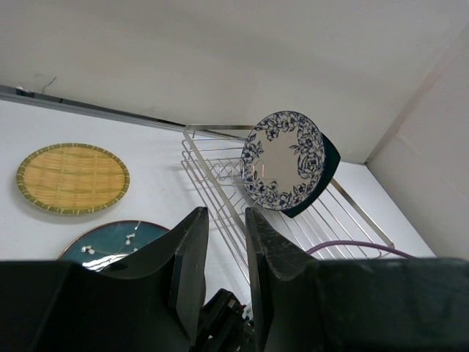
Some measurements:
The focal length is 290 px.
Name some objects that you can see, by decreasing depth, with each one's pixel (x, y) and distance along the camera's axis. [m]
- metal dish rack: [212, 162], 0.727 m
- blue floral plate: [283, 155], 0.628 m
- woven bamboo tray: [70, 178], 0.522 m
- blue floral plate: [104, 245], 0.447 m

